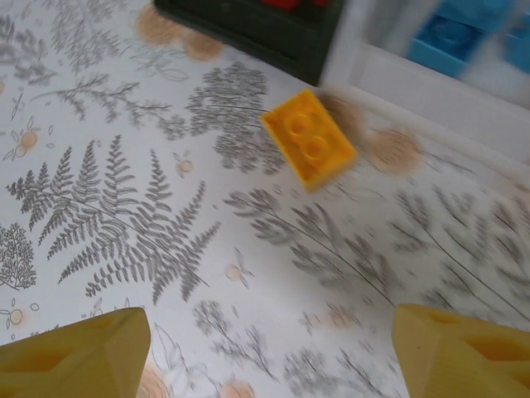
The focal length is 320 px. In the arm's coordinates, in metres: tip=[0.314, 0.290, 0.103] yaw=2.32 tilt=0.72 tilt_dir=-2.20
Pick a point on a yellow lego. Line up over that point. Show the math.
Yellow lego: pixel (313, 144)
Where the gripper would land: (296, 305)
Offset right in the picture: about 0.013 m
Offset up in the picture: about 0.083 m
Picture right, in the arm's axes = (cos(yaw), sin(yaw)) = (cos(2.32), sin(2.32)) = (-0.681, 0.732)
Picture up, in the arm's axes = (-sin(yaw), cos(yaw)) = (-0.732, -0.681)
Move = offset right * picture right + offset up * picture up = 0.013 * (-0.681, 0.732) + 0.083 * (-0.732, -0.681) = (-0.070, -0.047) m
Goal = tip + move = (0.314, 0.290) + (-0.070, -0.047) = (0.244, 0.243) m
Distance to move = sqrt((-0.070)^2 + (-0.047)^2) = 0.084 m
Lined up to begin with (within 0.02 m)? 0.084 >= 0.02, so no
